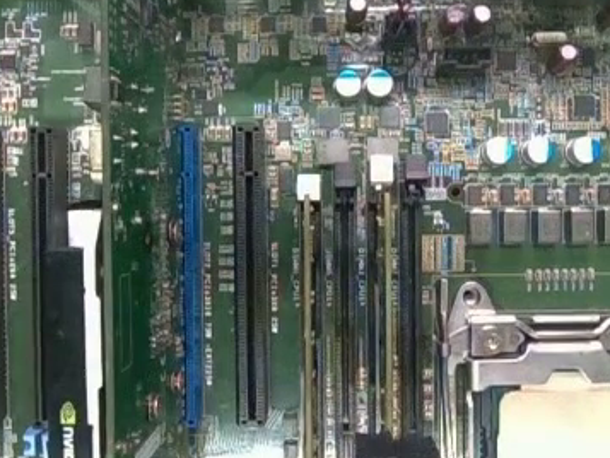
From the camera, how far is the spot at pixel (x=385, y=209)?
A: 12 in B: 8 in C: 32 in D: 20 in
Answer:
B
What's the z-distance of the processor socket near (x=568, y=445) from the camera?
A: 4 in B: 8 in C: 1 in D: 2 in
Answer:
B
From this vantage point, how far off is the spot at pixel (x=212, y=258)?
A: 8 in B: 4 in
Answer:
A
What's the camera depth reading for the spot at pixel (x=35, y=197)?
A: 8 in B: 5 in
Answer:
A
What is the distance between the camera and the spot at pixel (x=164, y=147)?
A: 7 in B: 2 in C: 1 in D: 4 in
Answer:
A
Camera distance of the spot at pixel (x=376, y=125)?
A: 8 in B: 22 in C: 36 in D: 13 in
Answer:
A
